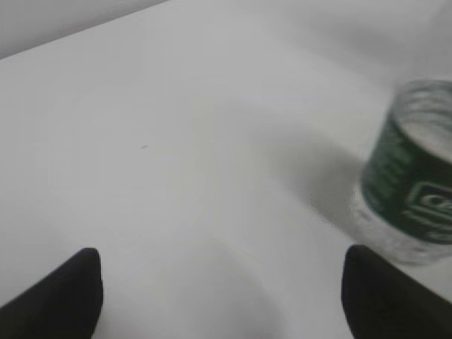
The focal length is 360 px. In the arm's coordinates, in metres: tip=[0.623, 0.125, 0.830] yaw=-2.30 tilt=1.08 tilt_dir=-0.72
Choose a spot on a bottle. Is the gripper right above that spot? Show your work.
Bottle: at (413, 175)
Going straight down, the gripper lands at: (221, 329)
Offset right in the image: about 0.078 m
Offset up in the image: about 0.046 m
Image right, in the arm's axes = (cos(yaw), sin(yaw)) = (cos(-2.30), sin(-2.30)) = (-0.666, -0.746)
Image up, in the arm's axes = (-sin(yaw), cos(yaw)) = (0.746, -0.666)
Move = offset right * image right + offset up * image up = 0.078 * (-0.666, -0.746) + 0.046 * (0.746, -0.666) = (-0.018, -0.089) m
New position = tip + move = (0.623, 0.125) + (-0.018, -0.089) = (0.605, 0.036) m
Distance to move = sqrt((-0.018)^2 + (-0.089)^2) = 0.091 m
Lined up (within 0.02 m)? 0.091 >= 0.02, so no
